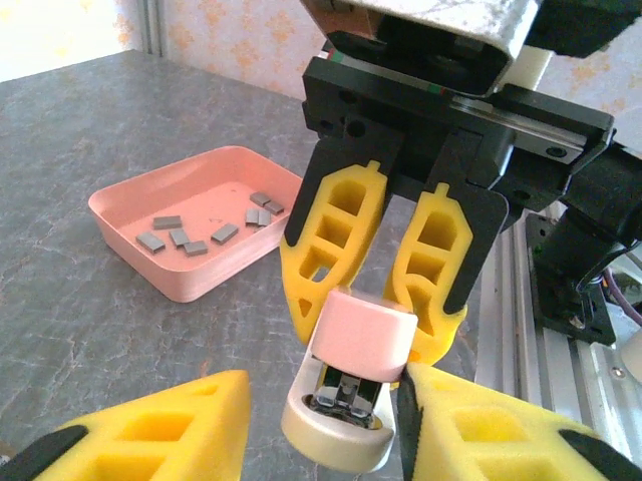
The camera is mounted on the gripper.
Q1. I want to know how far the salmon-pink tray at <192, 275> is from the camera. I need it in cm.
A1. 29.4 cm

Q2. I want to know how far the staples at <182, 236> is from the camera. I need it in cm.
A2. 36.7 cm

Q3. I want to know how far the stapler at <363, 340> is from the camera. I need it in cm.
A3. 9.7 cm

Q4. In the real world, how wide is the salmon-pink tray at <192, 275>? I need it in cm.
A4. 18.5 cm

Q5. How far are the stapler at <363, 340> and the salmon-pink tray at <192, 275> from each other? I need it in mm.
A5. 223 mm

